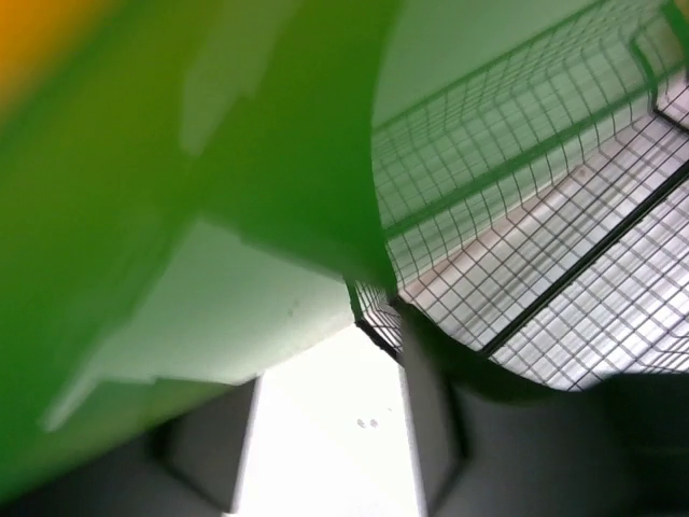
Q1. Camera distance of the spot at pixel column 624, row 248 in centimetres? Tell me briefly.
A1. Roughly 30 cm.

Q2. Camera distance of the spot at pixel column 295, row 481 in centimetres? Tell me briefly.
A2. Roughly 36 cm.

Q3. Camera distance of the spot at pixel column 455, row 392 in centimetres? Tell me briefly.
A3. Roughly 7 cm.

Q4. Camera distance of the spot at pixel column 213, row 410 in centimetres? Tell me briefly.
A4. Roughly 10 cm.

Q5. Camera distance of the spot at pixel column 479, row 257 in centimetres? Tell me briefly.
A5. Roughly 34 cm.

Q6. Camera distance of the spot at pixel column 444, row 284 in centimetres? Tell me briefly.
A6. Roughly 34 cm.

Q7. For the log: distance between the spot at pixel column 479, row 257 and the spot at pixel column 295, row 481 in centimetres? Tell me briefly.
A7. 24 cm or so.

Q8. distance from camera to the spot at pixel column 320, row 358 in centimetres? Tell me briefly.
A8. Around 37 cm.

